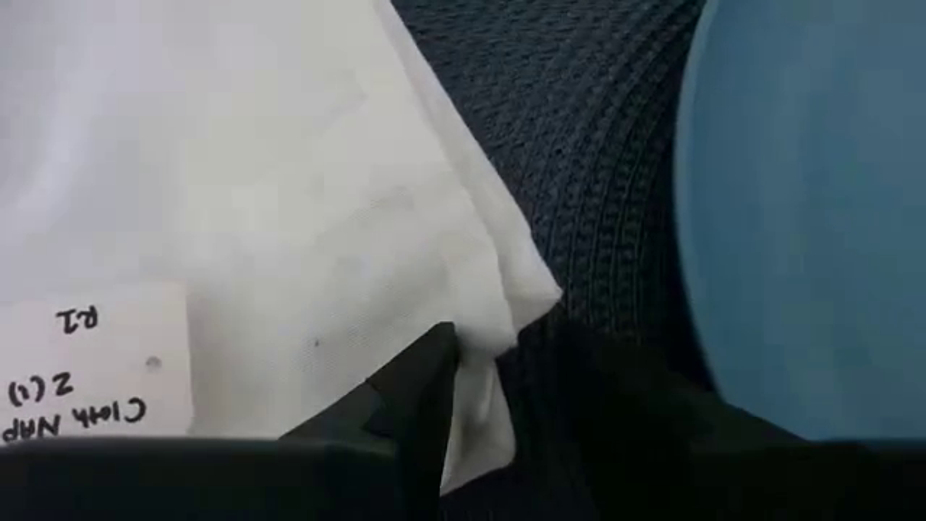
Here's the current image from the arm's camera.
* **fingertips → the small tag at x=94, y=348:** 9.2 centimetres
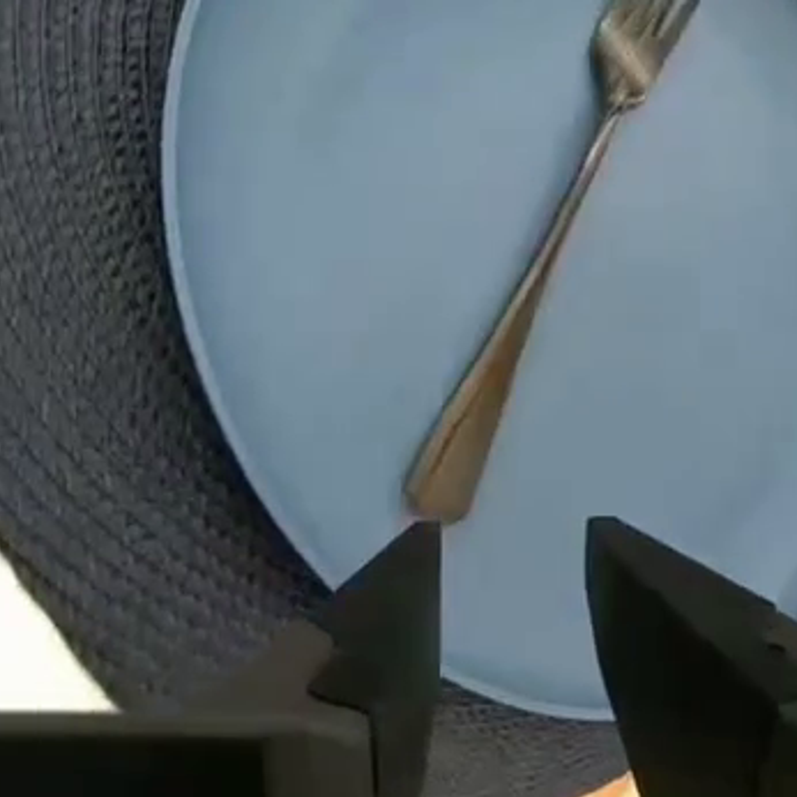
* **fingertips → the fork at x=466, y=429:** 9.4 centimetres
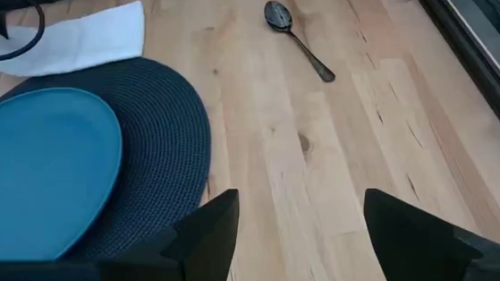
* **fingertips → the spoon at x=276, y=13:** 39.2 centimetres
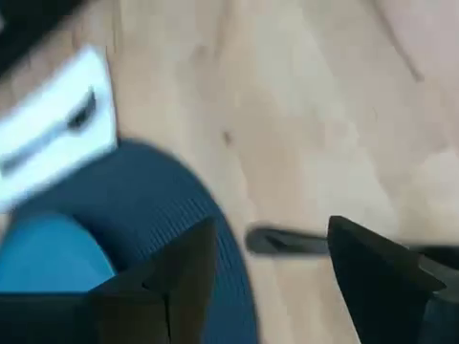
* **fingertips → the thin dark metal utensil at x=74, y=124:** 33.5 centimetres
